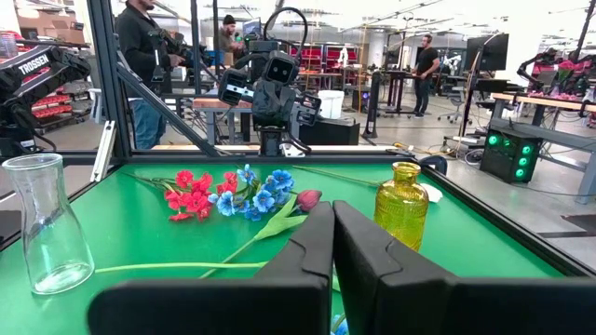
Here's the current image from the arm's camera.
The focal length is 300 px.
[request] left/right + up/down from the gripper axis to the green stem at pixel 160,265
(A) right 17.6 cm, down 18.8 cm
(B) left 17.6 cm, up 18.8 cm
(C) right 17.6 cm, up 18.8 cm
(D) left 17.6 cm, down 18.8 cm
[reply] D
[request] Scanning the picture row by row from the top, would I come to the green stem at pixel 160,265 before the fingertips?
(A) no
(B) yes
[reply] A
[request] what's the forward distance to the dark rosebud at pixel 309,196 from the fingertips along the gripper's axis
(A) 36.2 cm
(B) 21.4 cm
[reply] A
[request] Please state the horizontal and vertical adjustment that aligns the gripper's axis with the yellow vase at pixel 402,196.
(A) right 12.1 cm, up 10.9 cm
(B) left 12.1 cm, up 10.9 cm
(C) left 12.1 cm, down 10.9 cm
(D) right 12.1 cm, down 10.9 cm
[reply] D
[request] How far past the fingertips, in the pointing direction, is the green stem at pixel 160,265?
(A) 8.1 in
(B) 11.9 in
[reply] A
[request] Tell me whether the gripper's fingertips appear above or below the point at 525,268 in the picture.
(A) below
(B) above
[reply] B
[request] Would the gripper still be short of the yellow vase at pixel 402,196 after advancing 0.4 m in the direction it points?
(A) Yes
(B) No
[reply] B
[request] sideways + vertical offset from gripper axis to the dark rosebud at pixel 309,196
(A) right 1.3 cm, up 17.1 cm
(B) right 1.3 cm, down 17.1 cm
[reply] B
